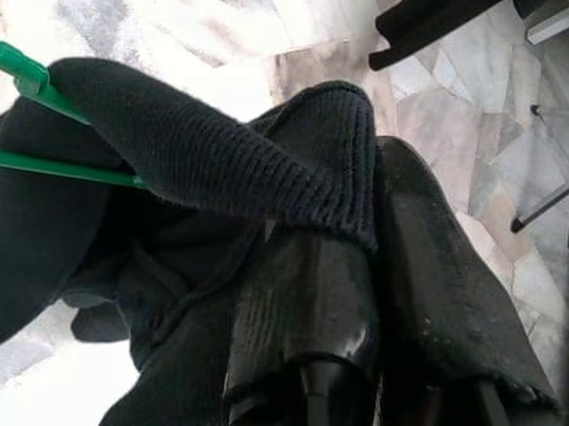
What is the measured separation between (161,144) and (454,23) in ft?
3.29

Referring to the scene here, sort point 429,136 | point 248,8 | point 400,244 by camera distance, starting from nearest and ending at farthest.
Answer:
point 400,244, point 248,8, point 429,136

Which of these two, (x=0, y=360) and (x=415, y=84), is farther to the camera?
(x=415, y=84)

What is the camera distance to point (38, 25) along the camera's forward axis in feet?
2.65

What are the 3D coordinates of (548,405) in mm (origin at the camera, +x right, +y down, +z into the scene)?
(39, 28, 76)

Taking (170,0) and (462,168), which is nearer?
(170,0)

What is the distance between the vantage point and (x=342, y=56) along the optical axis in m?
1.14

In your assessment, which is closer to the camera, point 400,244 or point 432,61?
point 400,244

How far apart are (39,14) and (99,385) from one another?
1.974ft

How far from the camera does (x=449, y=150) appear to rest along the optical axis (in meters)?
1.26

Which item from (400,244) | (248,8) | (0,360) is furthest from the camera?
(248,8)

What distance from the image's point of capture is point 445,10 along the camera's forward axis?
960 millimetres

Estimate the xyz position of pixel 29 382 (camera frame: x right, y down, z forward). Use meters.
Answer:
(-0.365, 0.243, 0.722)

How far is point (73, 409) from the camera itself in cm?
74.5

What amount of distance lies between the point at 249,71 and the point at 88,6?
314mm

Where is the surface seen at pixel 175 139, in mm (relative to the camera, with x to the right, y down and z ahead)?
(-16, -11, 73)

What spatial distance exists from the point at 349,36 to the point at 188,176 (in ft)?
3.85

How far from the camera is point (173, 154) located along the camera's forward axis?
7.3cm

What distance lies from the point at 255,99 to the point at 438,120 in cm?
51.5

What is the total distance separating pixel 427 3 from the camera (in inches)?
39.25

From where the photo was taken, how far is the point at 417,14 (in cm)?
102.0

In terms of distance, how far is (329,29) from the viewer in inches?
44.72

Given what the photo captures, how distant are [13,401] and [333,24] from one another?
0.96m
